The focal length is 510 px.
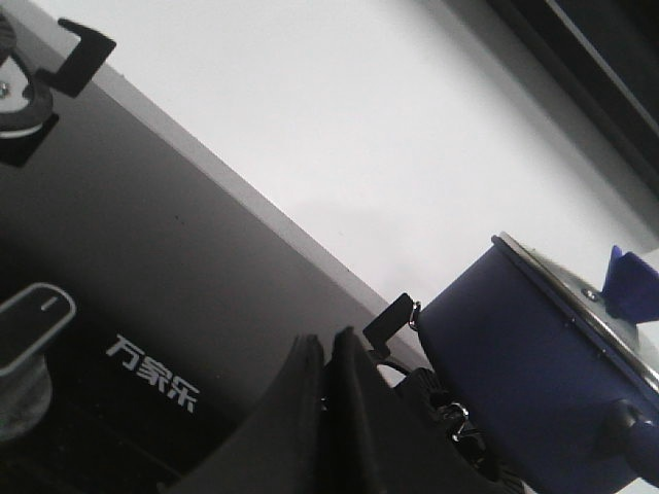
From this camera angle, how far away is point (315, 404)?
8.2cm

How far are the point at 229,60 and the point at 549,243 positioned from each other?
417 mm

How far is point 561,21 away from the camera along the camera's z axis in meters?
0.458

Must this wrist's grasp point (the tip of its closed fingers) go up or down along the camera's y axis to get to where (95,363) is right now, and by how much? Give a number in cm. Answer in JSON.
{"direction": "down", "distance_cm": 2.1}

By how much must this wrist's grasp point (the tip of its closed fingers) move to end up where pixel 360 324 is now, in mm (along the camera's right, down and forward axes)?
(29, 58, 352)

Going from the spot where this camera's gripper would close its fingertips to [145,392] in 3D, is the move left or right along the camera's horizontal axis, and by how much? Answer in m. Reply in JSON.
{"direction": "left", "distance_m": 0.074}

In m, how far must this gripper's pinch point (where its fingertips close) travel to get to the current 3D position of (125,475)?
0.100

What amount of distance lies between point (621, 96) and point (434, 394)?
344 millimetres

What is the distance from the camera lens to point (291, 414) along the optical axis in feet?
0.258

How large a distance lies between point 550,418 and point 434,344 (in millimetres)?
77

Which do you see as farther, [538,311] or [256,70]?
[256,70]

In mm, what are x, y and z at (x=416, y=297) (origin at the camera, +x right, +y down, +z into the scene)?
(105, 87, 619)

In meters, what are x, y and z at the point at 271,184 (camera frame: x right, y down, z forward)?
(-0.065, -0.047, 0.564)

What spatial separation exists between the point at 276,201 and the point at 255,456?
1.669 feet

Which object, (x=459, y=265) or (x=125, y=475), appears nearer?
(x=125, y=475)

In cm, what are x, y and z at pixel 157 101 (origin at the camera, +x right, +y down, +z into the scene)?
(-17.8, -12.9, 52.6)

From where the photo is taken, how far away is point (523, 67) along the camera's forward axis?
53.7cm

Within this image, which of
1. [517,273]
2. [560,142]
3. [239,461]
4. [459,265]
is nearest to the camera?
[239,461]

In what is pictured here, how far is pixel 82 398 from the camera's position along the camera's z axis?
0.599 ft

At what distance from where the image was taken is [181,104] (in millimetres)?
528

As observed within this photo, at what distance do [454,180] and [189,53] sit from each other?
0.312m

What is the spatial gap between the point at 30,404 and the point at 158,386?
72 mm

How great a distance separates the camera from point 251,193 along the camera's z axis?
534 millimetres

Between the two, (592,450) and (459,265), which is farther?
(459,265)

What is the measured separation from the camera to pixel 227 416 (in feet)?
0.768

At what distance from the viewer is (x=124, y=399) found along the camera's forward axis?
19.6cm

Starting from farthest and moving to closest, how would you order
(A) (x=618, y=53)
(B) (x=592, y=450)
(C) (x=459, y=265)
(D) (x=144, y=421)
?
1. (C) (x=459, y=265)
2. (A) (x=618, y=53)
3. (B) (x=592, y=450)
4. (D) (x=144, y=421)
